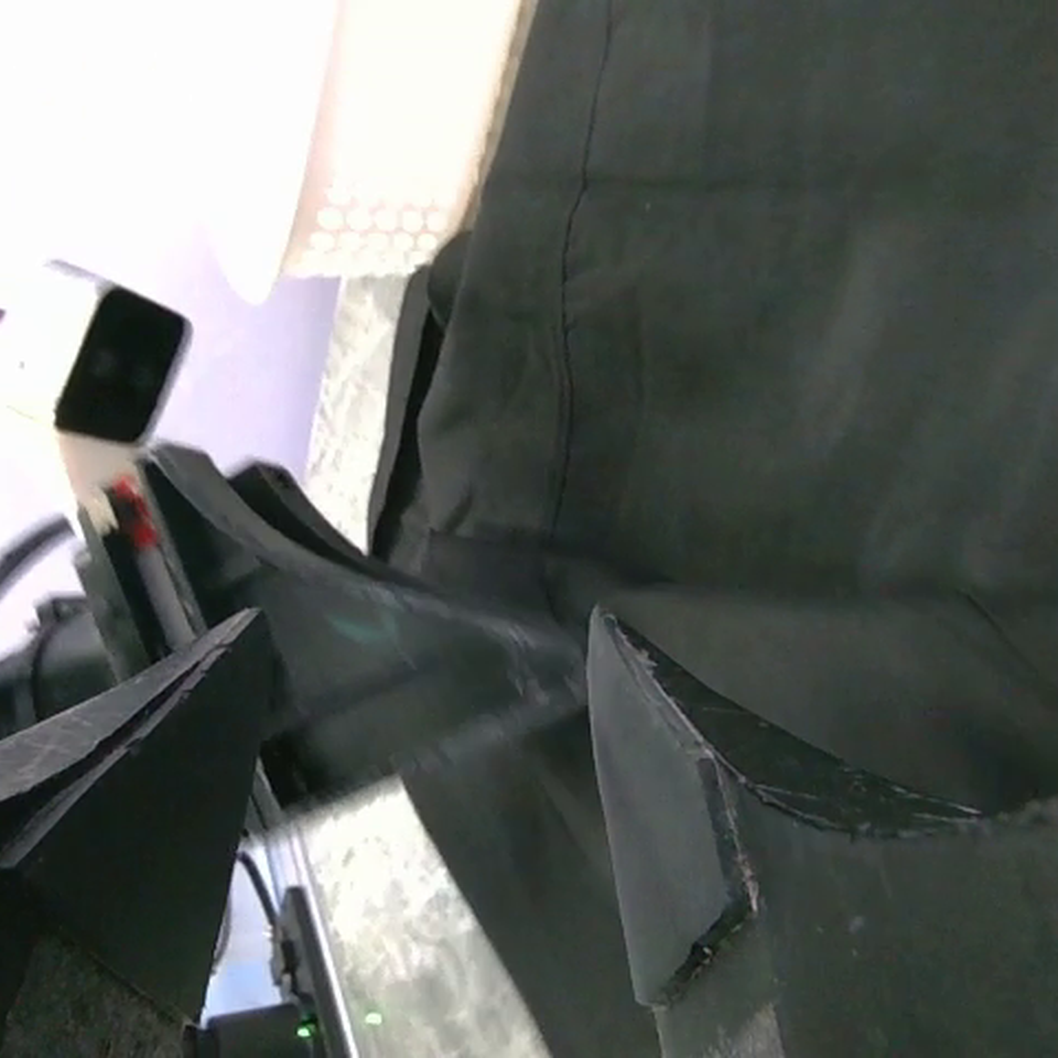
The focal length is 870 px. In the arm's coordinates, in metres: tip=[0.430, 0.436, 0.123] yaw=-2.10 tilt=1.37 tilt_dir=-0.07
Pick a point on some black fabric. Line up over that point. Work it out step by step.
Black fabric: at (794, 331)
Where the gripper would land: (837, 646)
Error right in the image: about -0.001 m
Error up in the image: about 0.073 m
Image right, in the arm's axes = (cos(yaw), sin(yaw)) = (cos(-2.10), sin(-2.10)) = (-0.505, -0.863)
Image up, in the arm's axes = (-sin(yaw), cos(yaw)) = (0.863, -0.505)
Move = error right * image right + error up * image up = -0.001 * (-0.505, -0.863) + 0.073 * (0.863, -0.505) = (0.064, -0.036) m
Goal = tip + move = (0.430, 0.436) + (0.064, -0.036) = (0.494, 0.400) m
Length of the move = sqrt(0.064^2 + (-0.036)^2) = 0.073 m
Lined up already (within 0.02 m)? 0.073 >= 0.02, so no
